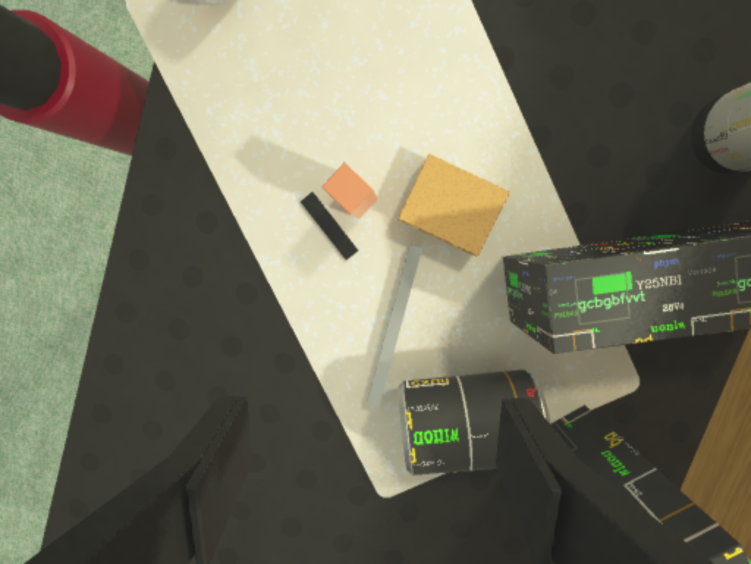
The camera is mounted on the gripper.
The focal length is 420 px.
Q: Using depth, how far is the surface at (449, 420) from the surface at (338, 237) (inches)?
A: 6.9
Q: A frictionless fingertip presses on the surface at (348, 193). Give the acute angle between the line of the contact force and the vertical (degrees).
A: 0
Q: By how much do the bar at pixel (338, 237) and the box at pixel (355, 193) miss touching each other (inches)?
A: 0.5
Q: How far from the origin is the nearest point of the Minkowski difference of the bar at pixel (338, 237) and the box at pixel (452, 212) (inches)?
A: 1.7
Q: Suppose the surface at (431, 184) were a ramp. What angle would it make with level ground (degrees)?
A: 0
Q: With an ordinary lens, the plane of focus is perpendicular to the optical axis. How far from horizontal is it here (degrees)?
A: 7
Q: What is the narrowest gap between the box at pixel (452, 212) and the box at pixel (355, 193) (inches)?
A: 0.9
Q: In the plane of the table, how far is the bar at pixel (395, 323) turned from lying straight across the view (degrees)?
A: 75
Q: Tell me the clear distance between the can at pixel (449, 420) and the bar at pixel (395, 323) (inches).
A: 0.5
